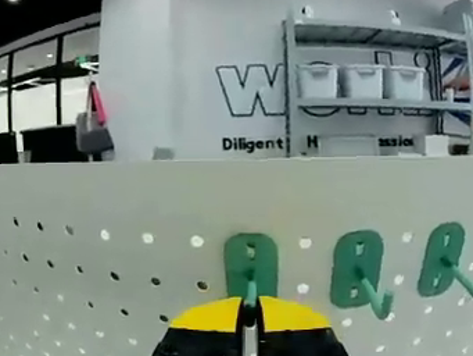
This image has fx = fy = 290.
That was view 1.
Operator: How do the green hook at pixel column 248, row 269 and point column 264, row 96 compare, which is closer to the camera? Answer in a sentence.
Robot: Comparing the green hook at pixel column 248, row 269 and point column 264, row 96, the smaller distance from the camera belongs to the green hook at pixel column 248, row 269.
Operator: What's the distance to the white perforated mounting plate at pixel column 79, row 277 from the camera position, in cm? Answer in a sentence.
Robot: The white perforated mounting plate at pixel column 79, row 277 is at a depth of 15 centimetres.
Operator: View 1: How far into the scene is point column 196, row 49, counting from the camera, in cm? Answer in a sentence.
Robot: Seen from the camera, point column 196, row 49 lies at a depth of 242 centimetres.
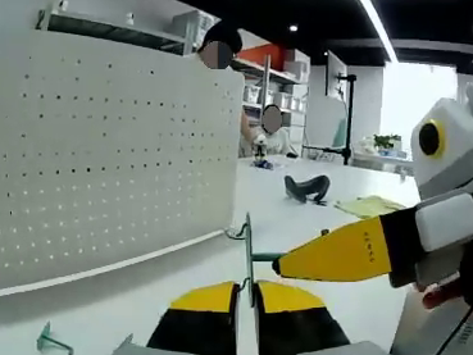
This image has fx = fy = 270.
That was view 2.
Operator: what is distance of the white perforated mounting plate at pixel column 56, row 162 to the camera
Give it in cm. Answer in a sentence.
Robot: In camera coordinates, the white perforated mounting plate at pixel column 56, row 162 has a depth of 32 centimetres.
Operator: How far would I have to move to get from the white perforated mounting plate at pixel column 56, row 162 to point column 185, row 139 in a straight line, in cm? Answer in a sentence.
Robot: The distance of the white perforated mounting plate at pixel column 56, row 162 from point column 185, row 139 is about 24 centimetres.
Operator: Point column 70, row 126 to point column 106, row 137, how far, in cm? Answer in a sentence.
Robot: The estimated distance from point column 106, row 137 to point column 70, row 126 is 6 centimetres.
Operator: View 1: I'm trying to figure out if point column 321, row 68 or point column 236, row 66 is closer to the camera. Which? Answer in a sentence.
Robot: Of point column 236, row 66 and point column 321, row 68, the one nearer the lens is point column 321, row 68.
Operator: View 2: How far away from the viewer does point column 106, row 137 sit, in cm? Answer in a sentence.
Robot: Point column 106, row 137 sits 37 centimetres from the camera.
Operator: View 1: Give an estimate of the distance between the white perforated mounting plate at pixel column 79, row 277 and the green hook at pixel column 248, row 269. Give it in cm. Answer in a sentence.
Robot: The green hook at pixel column 248, row 269 lies at a distance from the white perforated mounting plate at pixel column 79, row 277 of about 10 centimetres.
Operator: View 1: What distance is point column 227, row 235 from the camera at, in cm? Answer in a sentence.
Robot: The distance from the camera to point column 227, row 235 is 14 centimetres.
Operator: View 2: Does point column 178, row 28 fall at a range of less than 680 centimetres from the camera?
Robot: yes
